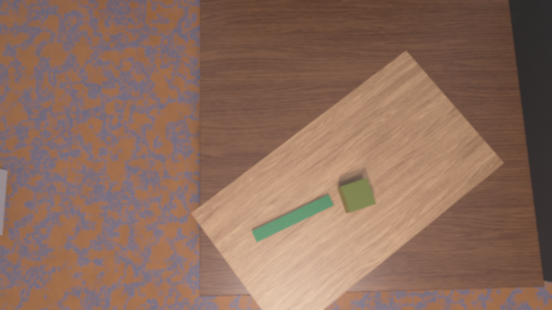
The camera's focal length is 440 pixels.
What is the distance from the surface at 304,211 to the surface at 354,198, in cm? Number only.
11.5

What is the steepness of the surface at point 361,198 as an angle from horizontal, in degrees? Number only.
0

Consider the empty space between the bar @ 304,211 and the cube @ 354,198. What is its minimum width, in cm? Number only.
2.1

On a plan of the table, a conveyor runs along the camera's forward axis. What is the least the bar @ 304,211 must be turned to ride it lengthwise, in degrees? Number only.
66

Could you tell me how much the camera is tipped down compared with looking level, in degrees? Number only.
80

